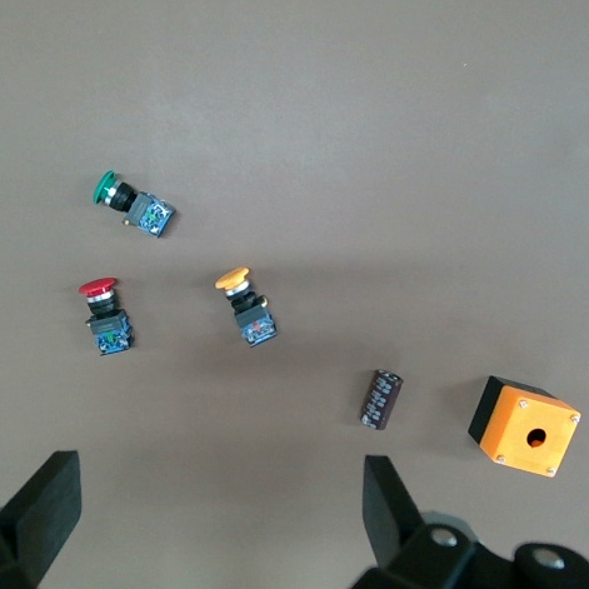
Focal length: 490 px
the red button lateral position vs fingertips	left 15.1 centimeters
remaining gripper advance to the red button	34.9 centimeters
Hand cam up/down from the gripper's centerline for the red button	up
